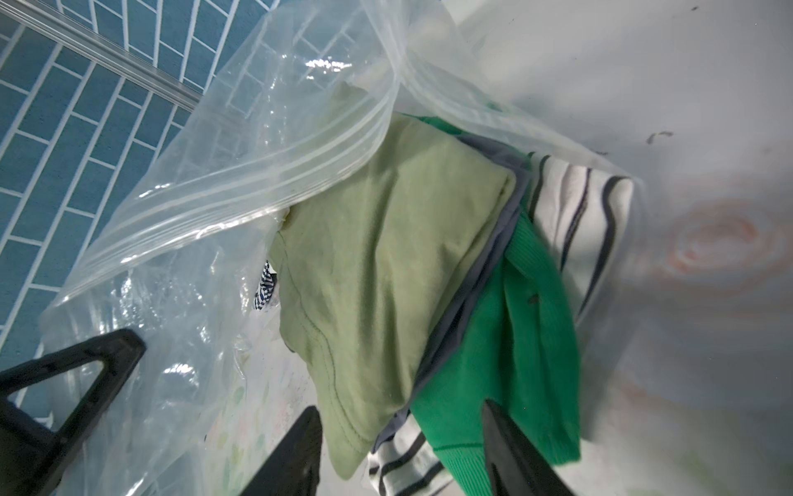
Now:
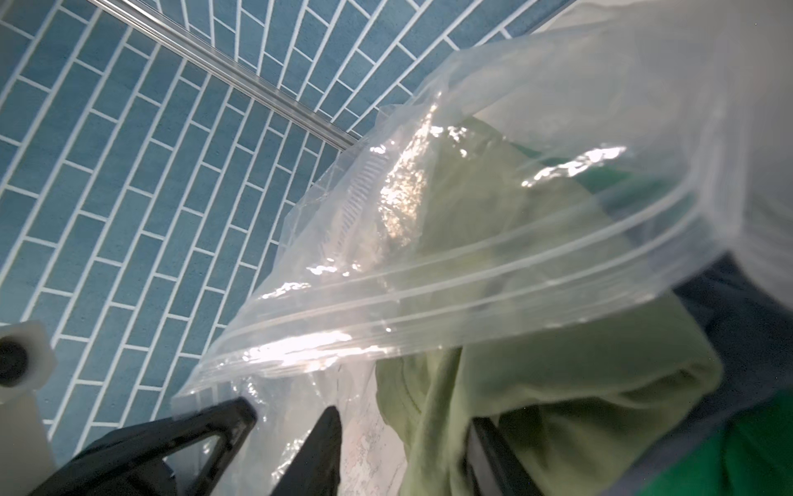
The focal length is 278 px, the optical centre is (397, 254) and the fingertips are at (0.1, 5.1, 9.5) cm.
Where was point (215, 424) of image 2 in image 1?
[95, 350]
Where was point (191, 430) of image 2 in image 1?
[66, 356]
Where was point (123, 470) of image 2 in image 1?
out of view
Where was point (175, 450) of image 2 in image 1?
[47, 377]
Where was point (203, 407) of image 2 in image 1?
[81, 337]
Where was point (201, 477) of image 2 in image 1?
[83, 402]
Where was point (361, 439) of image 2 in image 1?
[285, 408]
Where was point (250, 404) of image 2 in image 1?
[137, 334]
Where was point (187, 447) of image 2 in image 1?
[62, 373]
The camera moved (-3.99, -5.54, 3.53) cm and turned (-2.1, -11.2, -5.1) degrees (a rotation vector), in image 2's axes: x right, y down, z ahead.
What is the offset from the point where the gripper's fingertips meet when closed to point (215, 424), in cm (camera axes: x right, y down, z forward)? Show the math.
Match in image 1: (95, 350)
Lens distortion: small
Corrected for the turn = (95, 350) rotated by (2.1, 11.2, 5.1) degrees = (190, 304)
Disparity in y = 304 - 424 = -120 px
Pixels from centre = 304 - 254 = 50 px
Depth = (focal length * move down - pixels from centre * move ahead) / disparity = (278 * (-5.54) - 50 * 3.53) / (-120) = (-1540.12 - 176.5) / (-120) = -1716.62 / (-120) = 14.3 cm
Right of the camera ~ -9.4 cm
Down from the camera ~ 8.1 cm
Offset = (right, down, depth) - fingertips = (-9.4, 8.1, 14.3) - (0.1, 5.1, 9.5) = (-9.5, 3.0, 4.8) cm
Would the fingertips close on that exact spot? no
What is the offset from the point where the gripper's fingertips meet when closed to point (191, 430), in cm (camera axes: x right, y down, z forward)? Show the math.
Match in image 1: (66, 356)
Lens distortion: small
Corrected for the turn = (66, 356) rotated by (2.1, 11.2, 5.1) degrees = (170, 306)
Disparity in y = 306 - 430 = -124 px
Pixels from centre = 306 - 254 = 52 px
Depth = (focal length * move down - pixels from centre * move ahead) / disparity = (278 * (-5.54) - 52 * 3.53) / (-124) = (-1540.12 - 183.56) / (-124) = -1723.68 / (-124) = 13.9 cm
Right of the camera ~ -10.4 cm
Down from the camera ~ 8.2 cm
Offset = (right, down, depth) - fingertips = (-10.4, 8.2, 13.9) - (0.1, 5.1, 9.5) = (-10.5, 3.1, 4.4) cm
Would the fingertips close on that exact spot? no
